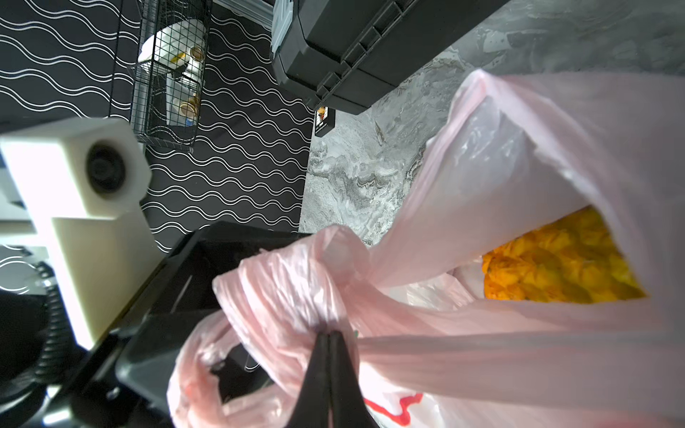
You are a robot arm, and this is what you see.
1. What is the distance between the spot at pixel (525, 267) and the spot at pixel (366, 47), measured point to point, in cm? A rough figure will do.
28 cm or so.
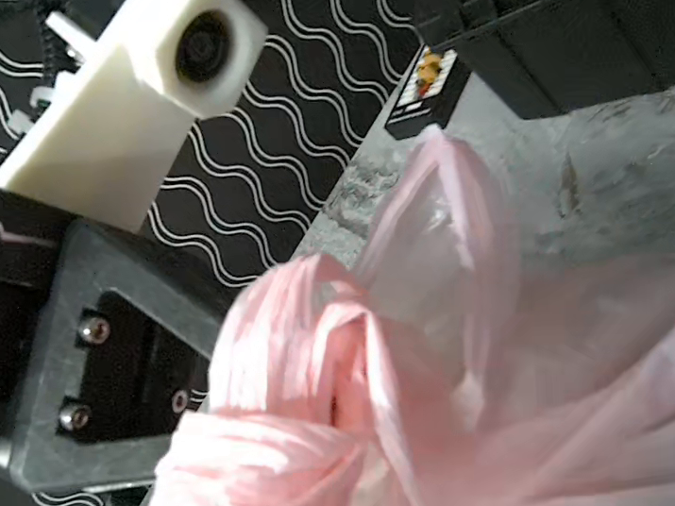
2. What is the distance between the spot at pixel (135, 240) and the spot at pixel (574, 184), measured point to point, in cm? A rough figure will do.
32 cm or so.
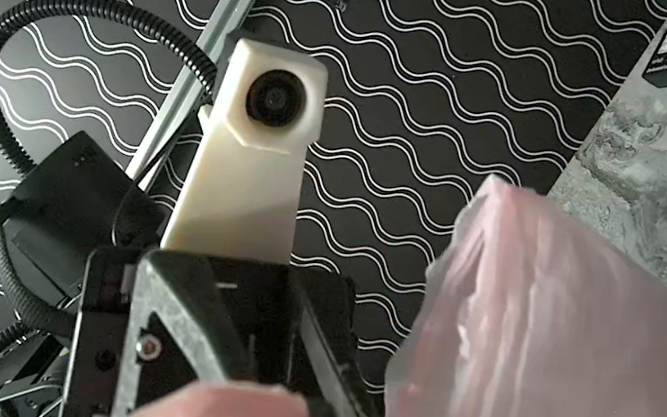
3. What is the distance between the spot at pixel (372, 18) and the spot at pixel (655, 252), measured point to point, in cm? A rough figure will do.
35 cm or so.
